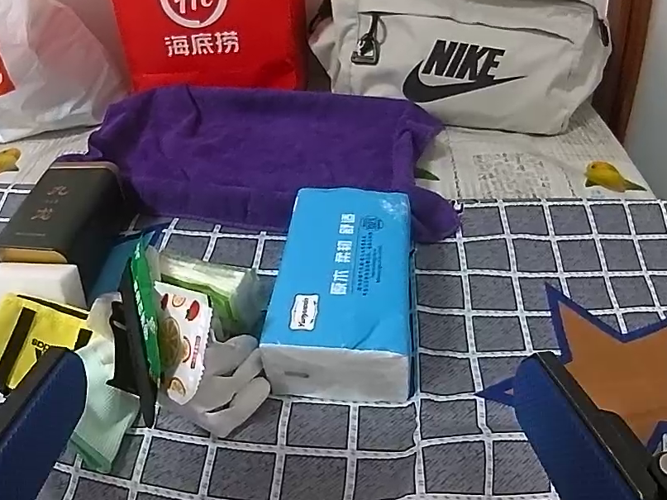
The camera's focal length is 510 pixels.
From the camera's point of view, which is nearer: the purple towel or the blue tissue pack?
The blue tissue pack
Find the real distance, not the image one, between the purple towel at 231,157 and the blue tissue pack at 336,336.
30.5 centimeters
the blue tissue pack how wide
8.7 centimeters
